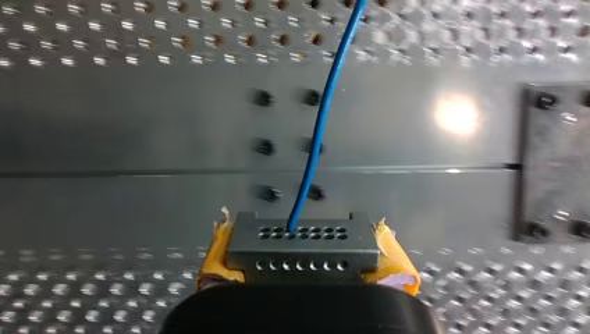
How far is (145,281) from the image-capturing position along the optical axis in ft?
0.937

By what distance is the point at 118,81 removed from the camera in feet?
0.849

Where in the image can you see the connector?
[304,241]

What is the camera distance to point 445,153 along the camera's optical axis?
26.4 cm

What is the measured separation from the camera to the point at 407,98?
25.8 centimetres

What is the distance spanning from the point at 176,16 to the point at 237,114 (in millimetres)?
68

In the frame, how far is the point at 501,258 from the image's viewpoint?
277 millimetres

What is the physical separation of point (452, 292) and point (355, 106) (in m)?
0.142

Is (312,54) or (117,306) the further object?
(117,306)

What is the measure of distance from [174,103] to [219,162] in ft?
0.148

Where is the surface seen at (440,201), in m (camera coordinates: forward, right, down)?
(0.271, 0.093, 0.014)

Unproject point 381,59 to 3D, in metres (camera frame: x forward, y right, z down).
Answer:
(0.254, 0.051, -0.072)

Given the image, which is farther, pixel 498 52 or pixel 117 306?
pixel 117 306

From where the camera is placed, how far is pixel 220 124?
0.863ft

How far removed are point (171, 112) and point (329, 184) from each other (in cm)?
10.9

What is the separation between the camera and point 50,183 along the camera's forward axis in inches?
10.74

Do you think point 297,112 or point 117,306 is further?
point 117,306

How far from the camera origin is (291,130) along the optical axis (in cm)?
26.3

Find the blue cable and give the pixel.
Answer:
(316, 132)
